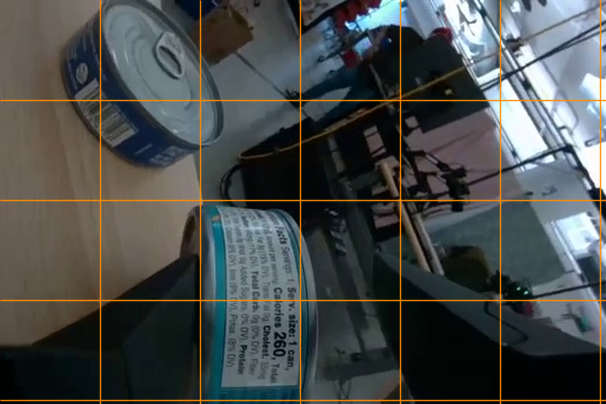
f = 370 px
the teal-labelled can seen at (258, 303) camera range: 94 millimeters.
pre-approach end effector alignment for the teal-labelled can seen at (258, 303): Left by 8 millimeters, down by 1 millimeter.
